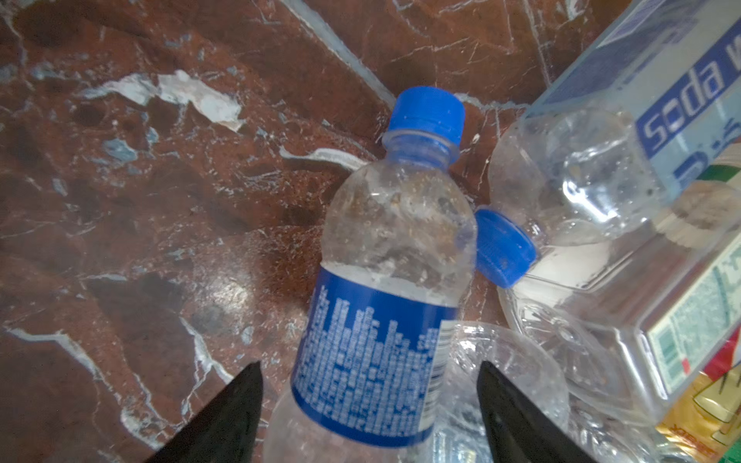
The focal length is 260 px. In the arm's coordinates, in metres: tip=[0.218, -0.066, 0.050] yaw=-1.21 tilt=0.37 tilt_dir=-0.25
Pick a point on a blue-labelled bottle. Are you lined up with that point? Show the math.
Blue-labelled bottle: pixel (356, 407)
Going straight down, the gripper lands at: (367, 381)
Gap right in the image ≈ -0.006 m
Gap up in the image ≈ 0.006 m, ignoring height (the point only appears below the landing spot because of the viewpoint)
Image right, in the arm's axes = (cos(yaw), sin(yaw)) = (cos(-1.21), sin(-1.21)) = (0.353, -0.936)
Image up, in the arm's axes = (-sin(yaw), cos(yaw)) = (0.936, 0.353)
Move = gap right · image right + gap up · image up = -0.006 · (0.353, -0.936) + 0.006 · (0.936, 0.353) = (0.003, 0.008) m
Target = tip + move = (0.218, -0.066) + (0.003, 0.008) = (0.221, -0.058) m
Distance to move = √(0.003² + 0.008²) = 0.009 m
Lined up (within 0.02 m)? 0.009 < 0.02, so yes
